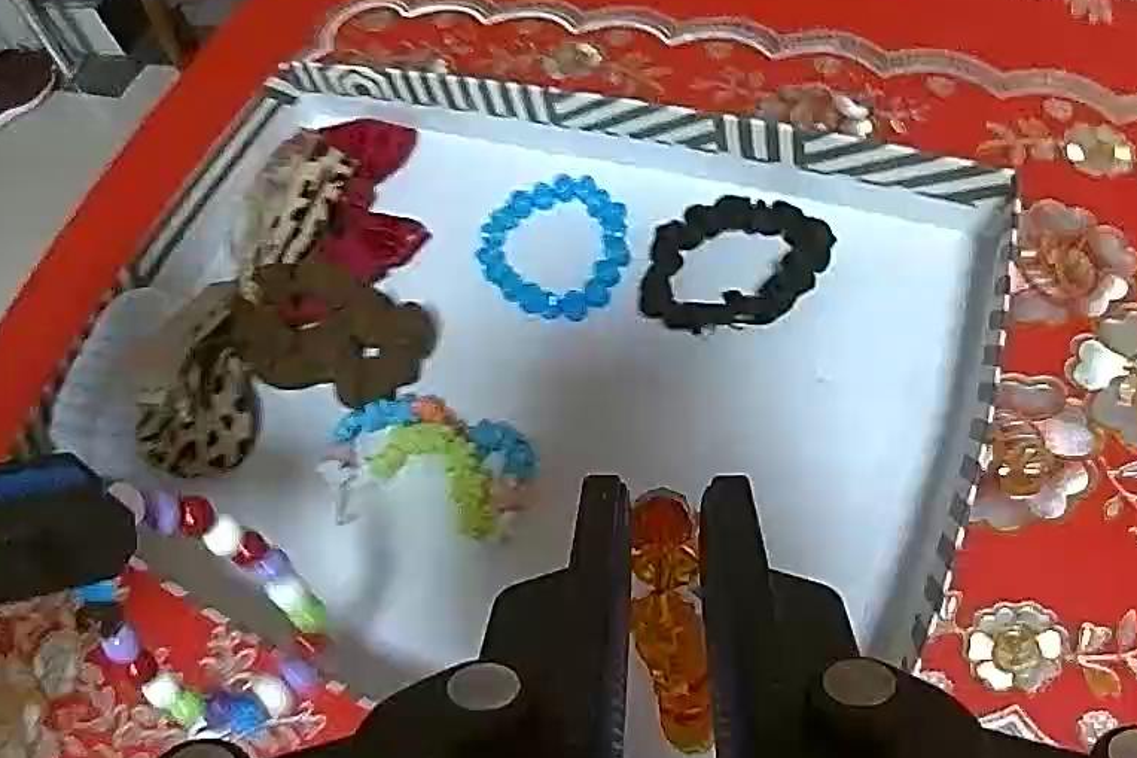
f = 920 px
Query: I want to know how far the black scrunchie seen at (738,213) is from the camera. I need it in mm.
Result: It's 329 mm away.
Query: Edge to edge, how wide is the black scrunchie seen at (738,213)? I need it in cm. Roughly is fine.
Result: My estimate is 6 cm.
